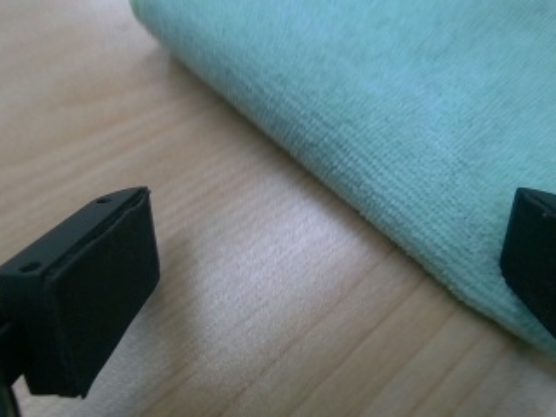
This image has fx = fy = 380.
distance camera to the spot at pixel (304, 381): 9.2 centimeters.
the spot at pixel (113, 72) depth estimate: 13.3 centimeters.
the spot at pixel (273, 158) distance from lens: 11.7 centimeters.
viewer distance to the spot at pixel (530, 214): 7.6 centimeters.
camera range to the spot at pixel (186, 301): 10.1 centimeters.
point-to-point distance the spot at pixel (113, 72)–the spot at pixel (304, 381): 11.7 centimeters.
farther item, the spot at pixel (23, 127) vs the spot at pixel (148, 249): The spot at pixel (23, 127).
